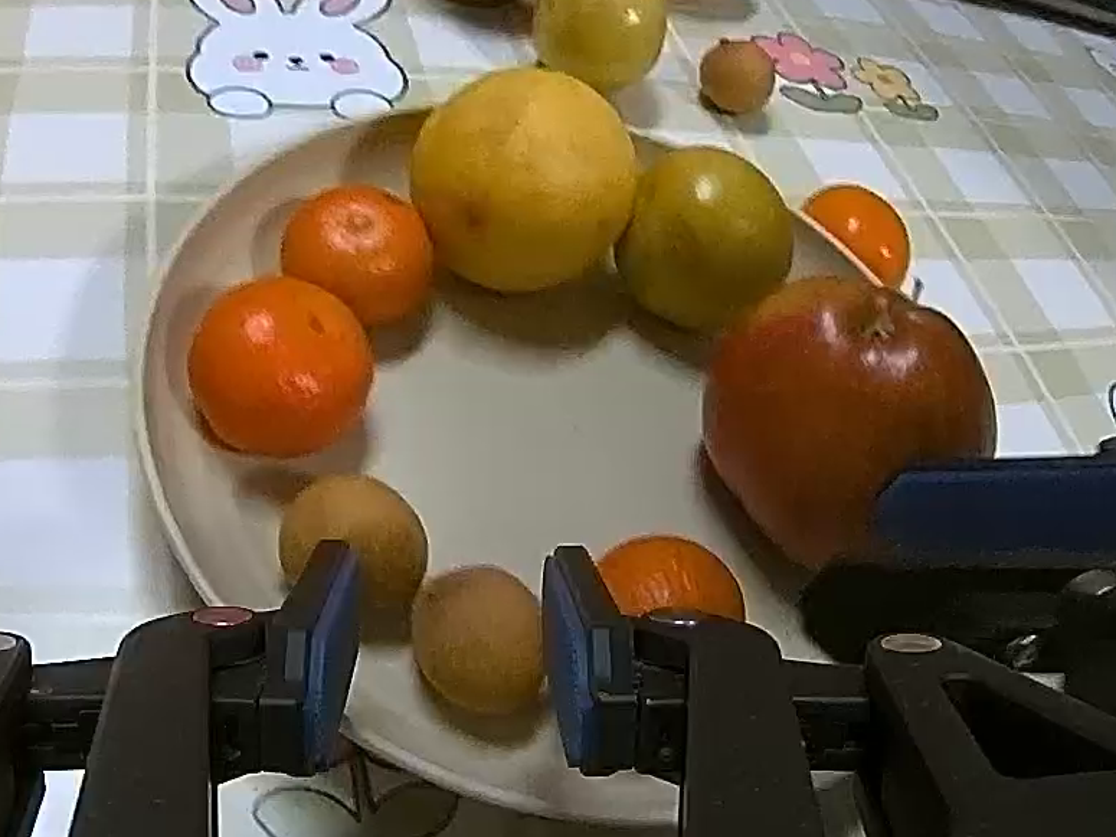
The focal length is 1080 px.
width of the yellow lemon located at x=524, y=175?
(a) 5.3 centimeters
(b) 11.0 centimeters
a
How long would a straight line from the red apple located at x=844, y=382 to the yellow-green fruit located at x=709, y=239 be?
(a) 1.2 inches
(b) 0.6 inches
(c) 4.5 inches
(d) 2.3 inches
d
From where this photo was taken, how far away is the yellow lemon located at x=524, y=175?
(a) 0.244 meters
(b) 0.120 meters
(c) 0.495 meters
a
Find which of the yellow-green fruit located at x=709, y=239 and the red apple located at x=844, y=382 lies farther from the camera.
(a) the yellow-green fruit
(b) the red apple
a
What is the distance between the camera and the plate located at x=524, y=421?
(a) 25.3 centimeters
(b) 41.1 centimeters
a
